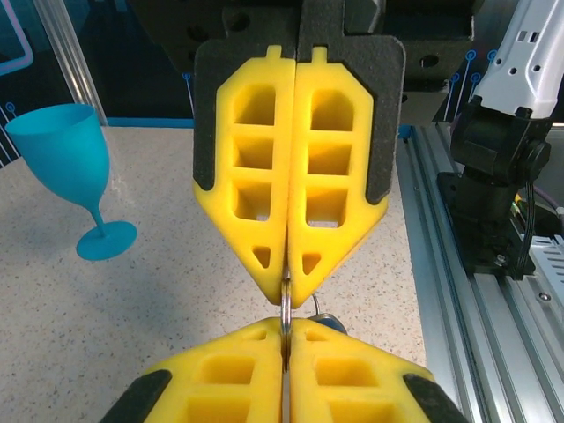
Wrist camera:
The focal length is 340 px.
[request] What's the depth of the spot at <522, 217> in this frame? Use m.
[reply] 0.427
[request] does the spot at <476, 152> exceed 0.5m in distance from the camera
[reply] No
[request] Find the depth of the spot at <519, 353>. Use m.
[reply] 0.293
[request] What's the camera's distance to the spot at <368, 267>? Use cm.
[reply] 38.1
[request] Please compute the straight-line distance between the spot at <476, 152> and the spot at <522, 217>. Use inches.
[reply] 5.4
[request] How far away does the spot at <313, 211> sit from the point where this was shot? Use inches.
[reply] 3.7
